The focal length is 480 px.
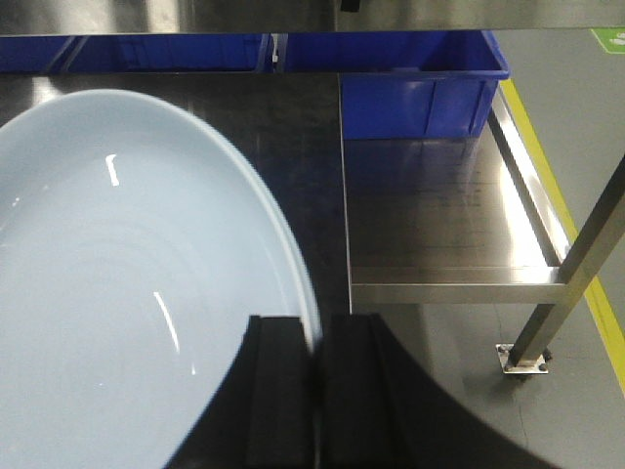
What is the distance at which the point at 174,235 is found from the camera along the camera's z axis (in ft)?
0.596

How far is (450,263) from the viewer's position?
88.2 cm

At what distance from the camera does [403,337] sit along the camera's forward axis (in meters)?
1.242

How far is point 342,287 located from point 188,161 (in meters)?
0.184

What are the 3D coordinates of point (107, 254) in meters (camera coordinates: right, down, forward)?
(-0.079, 0.014, 0.191)

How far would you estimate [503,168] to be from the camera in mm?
1071

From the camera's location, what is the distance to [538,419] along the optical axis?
108.2cm

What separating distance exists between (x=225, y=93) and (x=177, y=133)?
0.367 meters

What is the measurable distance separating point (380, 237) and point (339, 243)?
58.4 cm

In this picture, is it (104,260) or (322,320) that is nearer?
(104,260)

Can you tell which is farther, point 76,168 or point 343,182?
point 343,182

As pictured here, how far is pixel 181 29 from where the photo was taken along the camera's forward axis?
19.34 inches

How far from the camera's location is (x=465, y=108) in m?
1.105

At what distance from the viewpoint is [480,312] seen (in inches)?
50.78

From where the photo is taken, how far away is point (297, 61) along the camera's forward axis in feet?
4.131

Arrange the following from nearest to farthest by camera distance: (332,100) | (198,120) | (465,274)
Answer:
(198,120), (332,100), (465,274)

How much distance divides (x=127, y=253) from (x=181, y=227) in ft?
0.087

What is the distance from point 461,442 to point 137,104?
144 millimetres

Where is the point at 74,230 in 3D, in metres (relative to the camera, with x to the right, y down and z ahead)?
(-0.094, 0.004, 0.195)

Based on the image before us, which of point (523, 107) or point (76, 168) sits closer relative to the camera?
point (76, 168)

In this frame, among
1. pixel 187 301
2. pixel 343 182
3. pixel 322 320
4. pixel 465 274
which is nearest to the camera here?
pixel 187 301

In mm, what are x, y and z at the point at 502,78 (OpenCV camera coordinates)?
(403, -299, 1035)
